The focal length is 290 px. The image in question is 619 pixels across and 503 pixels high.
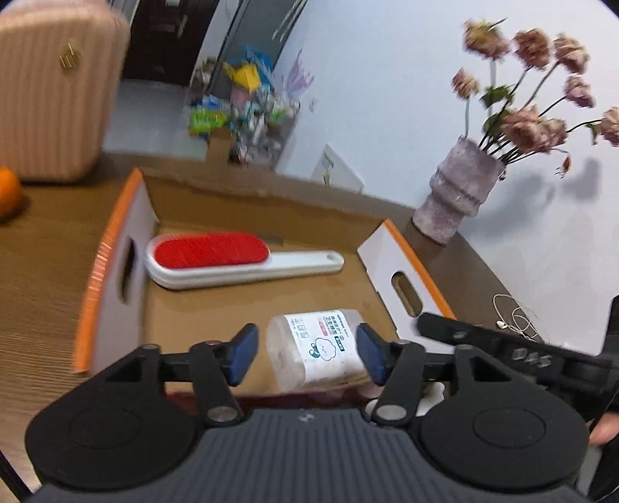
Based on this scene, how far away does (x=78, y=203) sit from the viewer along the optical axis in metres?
0.27

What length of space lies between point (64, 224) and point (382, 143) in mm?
1161

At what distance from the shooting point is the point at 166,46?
3.00 meters

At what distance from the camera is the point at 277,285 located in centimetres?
31.7

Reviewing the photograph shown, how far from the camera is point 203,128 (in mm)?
2294

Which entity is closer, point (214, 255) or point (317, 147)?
point (214, 255)

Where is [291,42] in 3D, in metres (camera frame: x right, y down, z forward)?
(-0.146, -1.969, 2.114)

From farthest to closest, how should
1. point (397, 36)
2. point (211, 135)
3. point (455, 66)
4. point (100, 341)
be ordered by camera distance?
point (211, 135), point (397, 36), point (455, 66), point (100, 341)

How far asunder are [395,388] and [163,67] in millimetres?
4779

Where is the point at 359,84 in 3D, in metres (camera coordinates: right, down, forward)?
(0.266, -0.892, 1.280)

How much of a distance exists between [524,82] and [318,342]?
90.0 cm

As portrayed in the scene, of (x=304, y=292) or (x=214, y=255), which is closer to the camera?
(x=214, y=255)

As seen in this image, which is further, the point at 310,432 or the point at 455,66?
the point at 455,66

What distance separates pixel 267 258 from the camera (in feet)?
1.00

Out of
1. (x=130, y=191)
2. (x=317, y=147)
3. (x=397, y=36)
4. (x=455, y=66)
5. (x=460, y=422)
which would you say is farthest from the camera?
(x=317, y=147)

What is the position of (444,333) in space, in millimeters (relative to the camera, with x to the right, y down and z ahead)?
(80, 45, 152)

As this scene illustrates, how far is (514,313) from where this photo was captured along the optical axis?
1.759 ft

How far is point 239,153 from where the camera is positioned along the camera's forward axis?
2.04 meters

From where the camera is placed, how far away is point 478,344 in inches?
5.29

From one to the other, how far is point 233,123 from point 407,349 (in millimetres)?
2534

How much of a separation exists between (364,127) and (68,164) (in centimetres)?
123.0

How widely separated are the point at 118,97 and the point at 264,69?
2088 mm

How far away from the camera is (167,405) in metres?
0.06
